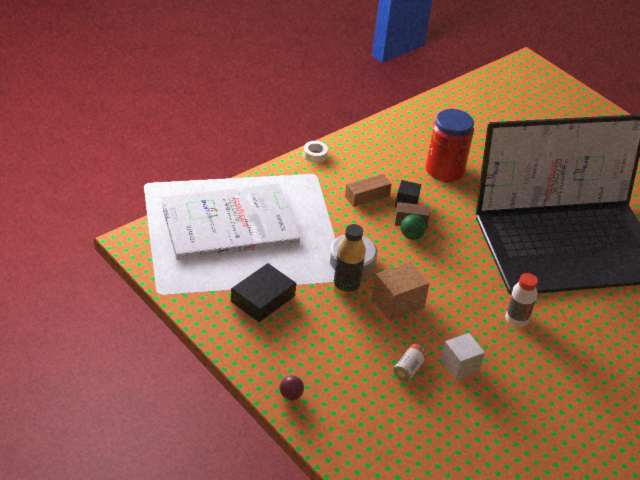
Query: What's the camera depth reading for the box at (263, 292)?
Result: 1.96 metres
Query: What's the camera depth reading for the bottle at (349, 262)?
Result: 1.96 metres
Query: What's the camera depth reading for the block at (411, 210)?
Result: 2.15 metres
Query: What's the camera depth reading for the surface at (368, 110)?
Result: 3.64 metres
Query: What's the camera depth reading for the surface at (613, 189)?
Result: 2.23 metres
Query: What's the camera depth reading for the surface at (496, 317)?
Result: 2.01 metres
